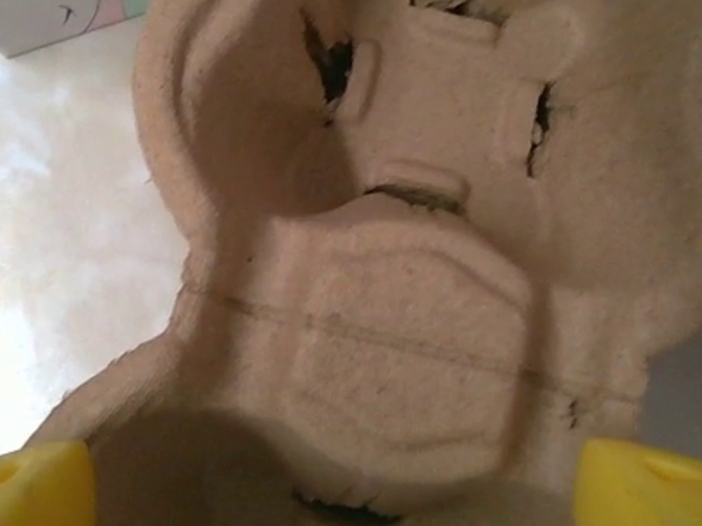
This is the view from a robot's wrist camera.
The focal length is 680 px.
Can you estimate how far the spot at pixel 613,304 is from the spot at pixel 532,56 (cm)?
I get 6.5 centimeters.
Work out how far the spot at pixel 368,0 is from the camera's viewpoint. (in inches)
Roughly 5.6 inches from the viewpoint.
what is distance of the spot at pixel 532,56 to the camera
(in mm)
The depth is 145 millimeters.
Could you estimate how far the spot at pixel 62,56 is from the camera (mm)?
185 millimeters from the camera.
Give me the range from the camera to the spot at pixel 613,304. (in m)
About 0.105 meters from the camera.
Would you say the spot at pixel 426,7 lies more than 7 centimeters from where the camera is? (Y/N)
Y
